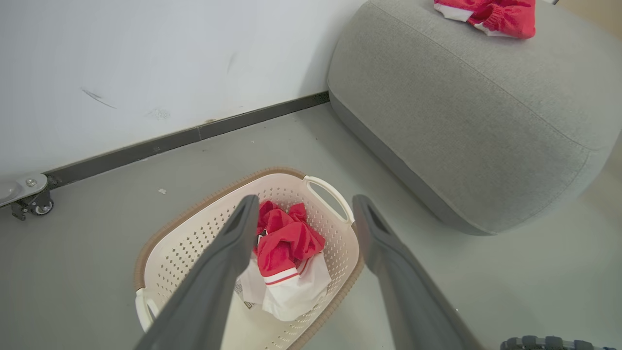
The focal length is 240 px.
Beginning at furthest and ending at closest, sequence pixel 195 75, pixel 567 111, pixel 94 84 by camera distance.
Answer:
1. pixel 195 75
2. pixel 94 84
3. pixel 567 111

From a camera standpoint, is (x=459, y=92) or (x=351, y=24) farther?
(x=351, y=24)

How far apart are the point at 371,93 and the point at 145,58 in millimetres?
457

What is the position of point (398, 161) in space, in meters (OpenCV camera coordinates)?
(0.214, -0.019, 0.586)

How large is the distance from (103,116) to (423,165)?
25.74 inches

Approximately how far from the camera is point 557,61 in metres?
0.394

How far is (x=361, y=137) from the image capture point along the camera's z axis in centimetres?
68.1

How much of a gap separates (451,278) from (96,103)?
0.794 meters

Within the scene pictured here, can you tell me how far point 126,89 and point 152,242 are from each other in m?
0.307

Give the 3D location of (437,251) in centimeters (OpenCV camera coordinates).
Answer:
(29.4, 19.3, 55.1)

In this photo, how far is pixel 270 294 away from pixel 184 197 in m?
0.308

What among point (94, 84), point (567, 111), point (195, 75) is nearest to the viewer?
point (567, 111)

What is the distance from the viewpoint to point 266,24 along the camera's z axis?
0.493m

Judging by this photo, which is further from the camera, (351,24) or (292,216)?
(351,24)

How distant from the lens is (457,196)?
47.4 centimetres

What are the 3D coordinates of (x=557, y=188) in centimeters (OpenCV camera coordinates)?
(38.6, 3.1, 35.5)

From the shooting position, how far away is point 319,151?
67.6 centimetres

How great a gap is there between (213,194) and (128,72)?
28.1cm

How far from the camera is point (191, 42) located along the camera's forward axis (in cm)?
43.8

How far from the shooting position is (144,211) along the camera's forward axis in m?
0.485

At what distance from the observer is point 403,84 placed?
1.573ft

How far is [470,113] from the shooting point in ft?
1.322

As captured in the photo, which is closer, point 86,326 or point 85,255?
point 86,326
